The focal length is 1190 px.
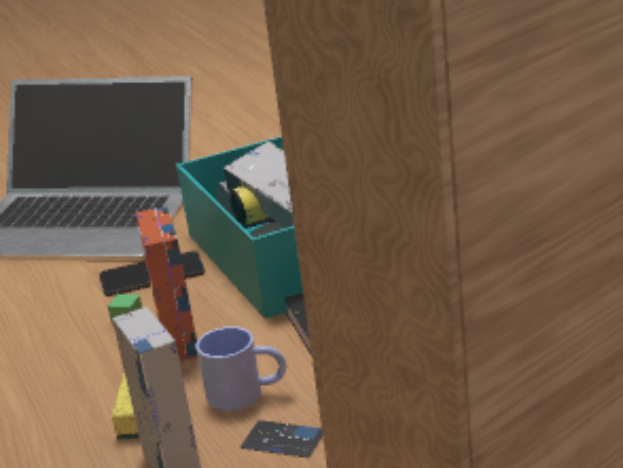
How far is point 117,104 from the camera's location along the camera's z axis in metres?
2.011

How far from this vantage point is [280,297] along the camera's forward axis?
5.257 ft

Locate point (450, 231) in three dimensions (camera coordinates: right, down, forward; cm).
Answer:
(9.2, -0.1, 78.8)

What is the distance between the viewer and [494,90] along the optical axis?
30.38 inches

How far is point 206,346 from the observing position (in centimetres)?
144.4

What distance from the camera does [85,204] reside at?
6.468ft

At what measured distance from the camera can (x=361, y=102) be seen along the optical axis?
80.4cm

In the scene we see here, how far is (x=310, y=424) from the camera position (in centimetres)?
138.0

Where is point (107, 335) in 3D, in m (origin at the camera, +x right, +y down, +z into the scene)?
(-0.271, 0.136, 1.614)

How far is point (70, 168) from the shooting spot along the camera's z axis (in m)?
2.020

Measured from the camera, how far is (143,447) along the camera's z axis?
1.356 m
